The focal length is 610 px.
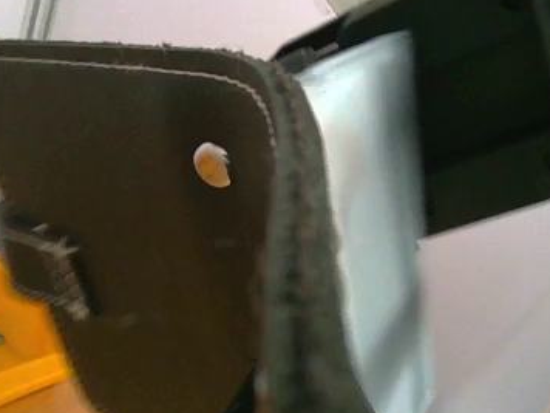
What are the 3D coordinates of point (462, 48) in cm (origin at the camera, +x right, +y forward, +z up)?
(4.8, 15.0, 4.0)

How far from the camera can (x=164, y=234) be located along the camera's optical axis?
0.364 ft

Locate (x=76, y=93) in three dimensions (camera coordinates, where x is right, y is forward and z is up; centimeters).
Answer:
(-3.4, 10.5, 2.0)

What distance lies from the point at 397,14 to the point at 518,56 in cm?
3.2

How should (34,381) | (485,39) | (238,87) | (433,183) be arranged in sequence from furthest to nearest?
1. (34,381)
2. (433,183)
3. (485,39)
4. (238,87)

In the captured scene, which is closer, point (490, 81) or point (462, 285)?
point (490, 81)

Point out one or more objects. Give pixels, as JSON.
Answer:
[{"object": "pale inner panel", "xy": [371, 217]}]

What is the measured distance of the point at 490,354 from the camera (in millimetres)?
775

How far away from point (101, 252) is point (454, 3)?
0.331 feet

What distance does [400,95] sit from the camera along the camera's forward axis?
0.484ft

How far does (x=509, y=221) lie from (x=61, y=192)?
70.0 centimetres

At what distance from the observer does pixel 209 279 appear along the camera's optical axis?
0.111 meters

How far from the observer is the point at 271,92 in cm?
8.6

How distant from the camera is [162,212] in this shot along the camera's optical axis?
0.356ft

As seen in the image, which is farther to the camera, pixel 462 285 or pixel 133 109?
pixel 462 285

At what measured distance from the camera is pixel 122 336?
0.432 ft

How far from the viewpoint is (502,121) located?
0.519ft

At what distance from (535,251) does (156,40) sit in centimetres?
56.9
